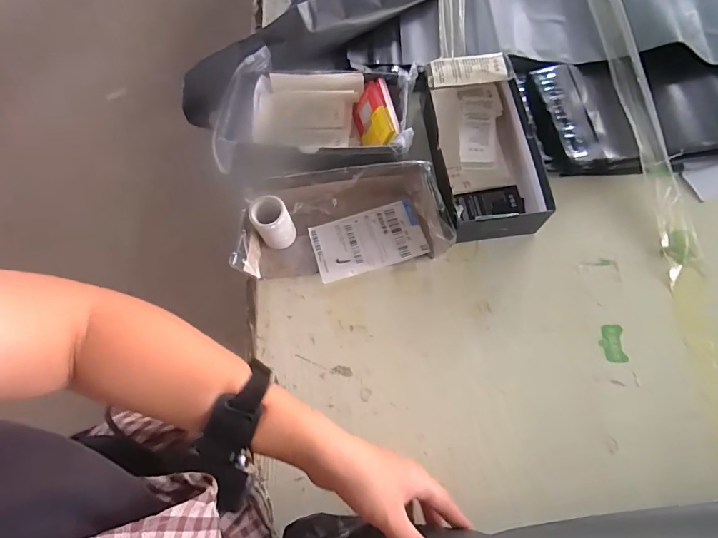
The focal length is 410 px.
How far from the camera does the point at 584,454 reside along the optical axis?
1.341ft

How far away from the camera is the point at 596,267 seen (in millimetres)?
470

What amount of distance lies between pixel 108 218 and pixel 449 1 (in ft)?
6.067

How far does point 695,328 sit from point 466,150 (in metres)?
0.315

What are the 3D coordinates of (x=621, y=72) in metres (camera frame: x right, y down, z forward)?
(0.337, -0.253, 0.528)

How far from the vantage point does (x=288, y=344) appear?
1.538 ft

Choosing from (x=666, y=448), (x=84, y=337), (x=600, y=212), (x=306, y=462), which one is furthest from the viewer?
(x=600, y=212)

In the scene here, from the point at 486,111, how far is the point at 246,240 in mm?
332

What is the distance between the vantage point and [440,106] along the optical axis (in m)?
0.523

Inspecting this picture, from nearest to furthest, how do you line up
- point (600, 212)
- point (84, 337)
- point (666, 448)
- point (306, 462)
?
point (84, 337) → point (306, 462) → point (666, 448) → point (600, 212)

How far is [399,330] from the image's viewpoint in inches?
18.19

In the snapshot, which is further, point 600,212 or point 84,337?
point 600,212

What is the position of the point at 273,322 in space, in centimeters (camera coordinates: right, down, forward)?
(-9.9, 6.3, 47.9)

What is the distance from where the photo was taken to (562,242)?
481 millimetres

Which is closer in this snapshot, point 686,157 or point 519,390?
point 519,390

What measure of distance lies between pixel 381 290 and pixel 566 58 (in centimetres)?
40.4

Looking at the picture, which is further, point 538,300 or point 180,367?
point 538,300

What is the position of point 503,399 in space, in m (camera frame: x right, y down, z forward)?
(0.152, 0.138, 0.434)

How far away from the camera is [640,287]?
459mm

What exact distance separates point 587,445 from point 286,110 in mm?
519

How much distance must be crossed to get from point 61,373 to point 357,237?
0.315m

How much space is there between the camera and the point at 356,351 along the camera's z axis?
45.8 centimetres

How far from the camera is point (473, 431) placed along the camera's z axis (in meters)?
0.426
